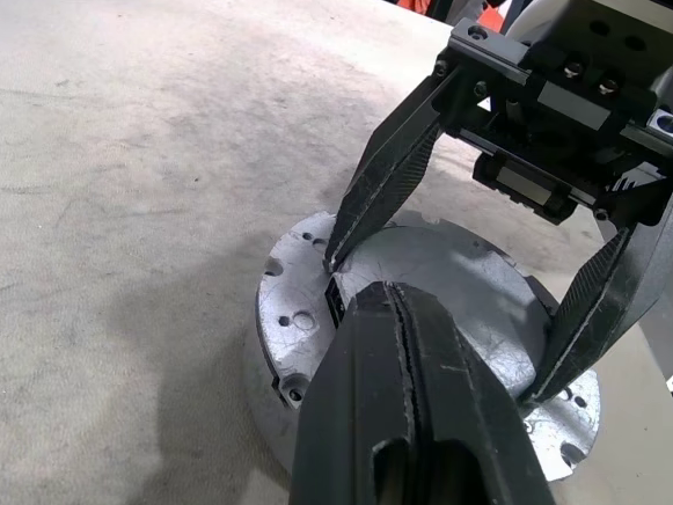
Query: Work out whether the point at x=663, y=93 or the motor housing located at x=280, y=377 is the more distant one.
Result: the point at x=663, y=93
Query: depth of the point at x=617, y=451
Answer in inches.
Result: 5.2 in
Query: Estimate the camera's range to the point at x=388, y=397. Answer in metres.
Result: 0.061 m
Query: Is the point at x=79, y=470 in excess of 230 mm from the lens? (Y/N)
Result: N
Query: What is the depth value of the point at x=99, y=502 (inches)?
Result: 3.7 in
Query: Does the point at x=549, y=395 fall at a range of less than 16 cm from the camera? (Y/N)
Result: Y
